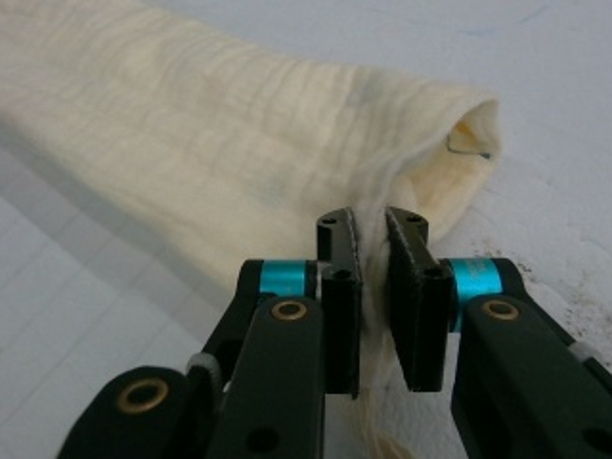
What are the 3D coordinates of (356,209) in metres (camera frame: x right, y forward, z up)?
(0.013, 0.105, 0.005)

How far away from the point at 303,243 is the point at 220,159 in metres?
0.044

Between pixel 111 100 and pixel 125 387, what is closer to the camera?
pixel 125 387

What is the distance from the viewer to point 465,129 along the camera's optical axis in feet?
0.383

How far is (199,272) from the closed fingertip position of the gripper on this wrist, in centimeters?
4.6

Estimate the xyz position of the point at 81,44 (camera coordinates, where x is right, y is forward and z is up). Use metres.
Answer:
(-0.094, 0.178, 0.078)

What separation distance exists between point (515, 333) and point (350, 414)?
0.045 m

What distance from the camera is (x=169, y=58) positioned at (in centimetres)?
16.5

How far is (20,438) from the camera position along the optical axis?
0.385ft

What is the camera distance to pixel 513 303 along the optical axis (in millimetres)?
69

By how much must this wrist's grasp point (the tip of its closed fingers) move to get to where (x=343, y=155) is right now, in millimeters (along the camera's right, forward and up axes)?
(-3, 8, 28)

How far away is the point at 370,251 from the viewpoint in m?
0.098

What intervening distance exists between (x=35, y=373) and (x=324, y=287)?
0.337 feet

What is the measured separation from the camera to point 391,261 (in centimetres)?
9.3

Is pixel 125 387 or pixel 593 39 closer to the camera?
pixel 125 387

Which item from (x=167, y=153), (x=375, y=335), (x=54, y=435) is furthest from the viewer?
(x=167, y=153)

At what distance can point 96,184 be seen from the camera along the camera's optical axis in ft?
0.464

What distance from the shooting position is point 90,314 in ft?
0.434

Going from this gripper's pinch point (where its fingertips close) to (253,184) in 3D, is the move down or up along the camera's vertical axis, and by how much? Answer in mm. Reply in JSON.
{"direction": "up", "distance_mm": 20}

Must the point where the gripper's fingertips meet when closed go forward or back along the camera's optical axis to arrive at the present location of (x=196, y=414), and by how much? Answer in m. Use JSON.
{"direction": "back", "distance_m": 0.055}

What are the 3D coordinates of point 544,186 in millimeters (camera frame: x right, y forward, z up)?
(74, 126, 13)

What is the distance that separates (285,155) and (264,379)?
84 millimetres

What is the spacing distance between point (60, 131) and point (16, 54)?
0.216ft

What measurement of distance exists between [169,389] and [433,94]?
0.096 meters

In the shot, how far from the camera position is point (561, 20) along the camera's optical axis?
15.9cm

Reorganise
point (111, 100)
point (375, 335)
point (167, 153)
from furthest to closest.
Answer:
1. point (111, 100)
2. point (167, 153)
3. point (375, 335)

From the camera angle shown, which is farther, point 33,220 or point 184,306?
point 33,220
